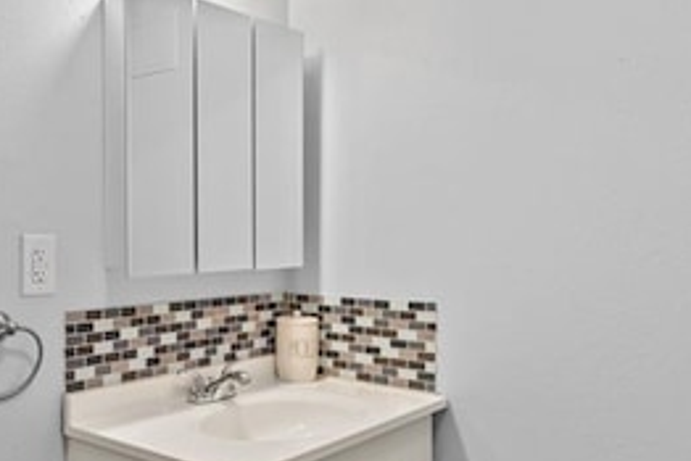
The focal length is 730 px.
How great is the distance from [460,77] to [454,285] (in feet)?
1.69

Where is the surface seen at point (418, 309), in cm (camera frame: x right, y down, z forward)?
(17, 20, 197)

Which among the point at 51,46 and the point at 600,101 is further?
the point at 600,101

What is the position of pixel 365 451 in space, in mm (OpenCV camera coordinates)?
(28, 484, 1655)

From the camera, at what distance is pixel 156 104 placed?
1.62 metres

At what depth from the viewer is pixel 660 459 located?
1699 millimetres

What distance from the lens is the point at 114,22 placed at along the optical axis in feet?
5.12

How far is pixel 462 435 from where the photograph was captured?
1.91 meters

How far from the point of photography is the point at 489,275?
187cm

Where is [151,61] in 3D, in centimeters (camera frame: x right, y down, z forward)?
(-45, -39, 161)

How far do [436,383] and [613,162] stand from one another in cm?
67

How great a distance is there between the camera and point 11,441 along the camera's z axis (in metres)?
1.38

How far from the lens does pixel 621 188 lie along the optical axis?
1722mm

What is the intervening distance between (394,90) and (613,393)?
34.7 inches

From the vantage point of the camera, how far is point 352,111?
2.06 metres

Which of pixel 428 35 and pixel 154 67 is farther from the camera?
pixel 428 35

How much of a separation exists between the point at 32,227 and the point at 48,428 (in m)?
0.42

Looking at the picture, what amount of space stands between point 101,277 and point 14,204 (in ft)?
0.91

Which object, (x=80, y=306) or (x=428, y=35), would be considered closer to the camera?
(x=80, y=306)

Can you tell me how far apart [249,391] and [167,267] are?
1.62 ft

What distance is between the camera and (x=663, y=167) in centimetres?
168
